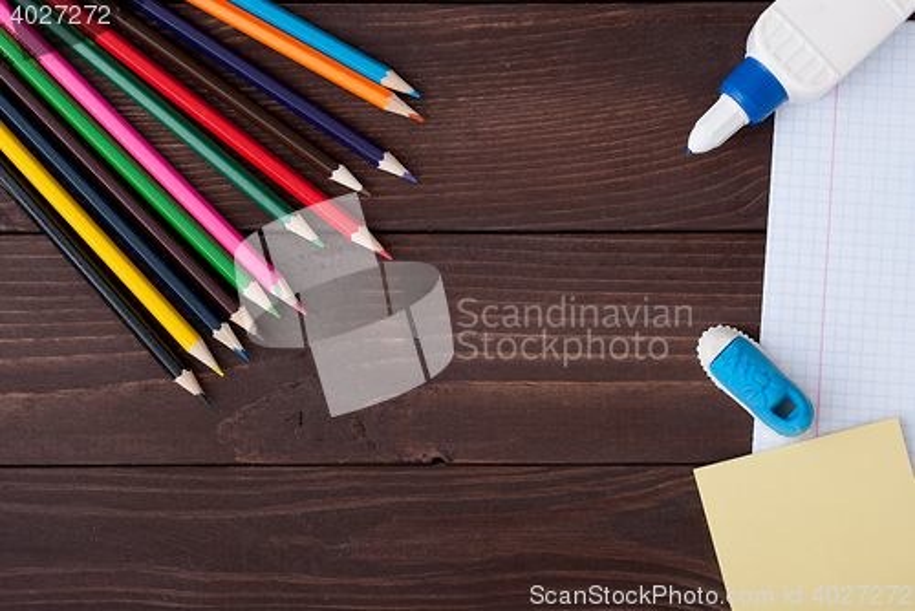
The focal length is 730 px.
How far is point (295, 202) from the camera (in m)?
0.28
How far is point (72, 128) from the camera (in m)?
0.28
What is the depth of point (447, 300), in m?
0.28
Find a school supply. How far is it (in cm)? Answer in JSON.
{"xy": [754, 381], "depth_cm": 26.2}
